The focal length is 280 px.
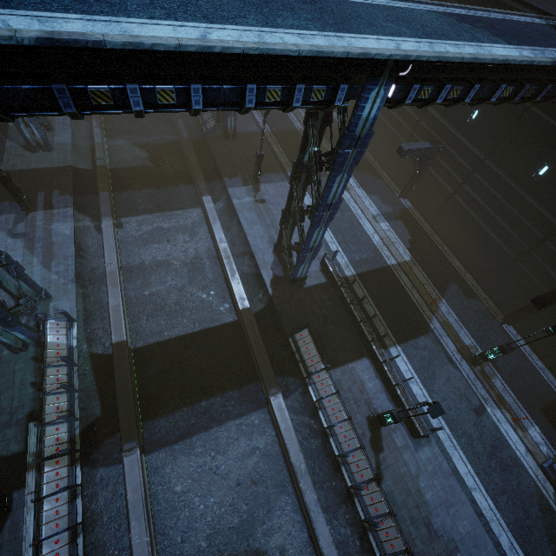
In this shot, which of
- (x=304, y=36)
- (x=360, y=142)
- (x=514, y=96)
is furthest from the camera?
(x=514, y=96)

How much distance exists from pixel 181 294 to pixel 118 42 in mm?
13399

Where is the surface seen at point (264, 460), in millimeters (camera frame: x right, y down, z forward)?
(-632, 8537, 13039)

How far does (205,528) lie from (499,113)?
26184mm

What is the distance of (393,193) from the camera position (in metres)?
23.9

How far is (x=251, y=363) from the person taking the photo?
50.3 ft

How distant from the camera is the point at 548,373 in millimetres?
16797

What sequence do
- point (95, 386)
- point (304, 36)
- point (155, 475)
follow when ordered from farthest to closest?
point (95, 386)
point (155, 475)
point (304, 36)

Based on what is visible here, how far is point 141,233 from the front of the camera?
61.6 feet

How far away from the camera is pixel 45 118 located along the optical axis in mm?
20359

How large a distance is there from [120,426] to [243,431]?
549 cm

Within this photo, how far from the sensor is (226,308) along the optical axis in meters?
16.8

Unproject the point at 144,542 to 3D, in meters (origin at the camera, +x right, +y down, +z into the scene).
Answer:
(-5.00, 9.92, 10.42)

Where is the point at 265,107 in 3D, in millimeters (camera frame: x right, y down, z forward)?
(-349, -4730, 7703)

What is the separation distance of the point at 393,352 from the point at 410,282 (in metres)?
5.51

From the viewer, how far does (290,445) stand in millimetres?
12891

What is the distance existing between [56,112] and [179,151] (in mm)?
19602

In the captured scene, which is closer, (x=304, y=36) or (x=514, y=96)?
(x=304, y=36)

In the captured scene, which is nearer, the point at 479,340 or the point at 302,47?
the point at 302,47

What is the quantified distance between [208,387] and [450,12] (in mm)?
18817

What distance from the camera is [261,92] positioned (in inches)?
280

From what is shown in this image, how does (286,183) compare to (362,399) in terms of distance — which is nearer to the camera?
(362,399)

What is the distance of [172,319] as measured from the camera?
15.9 meters
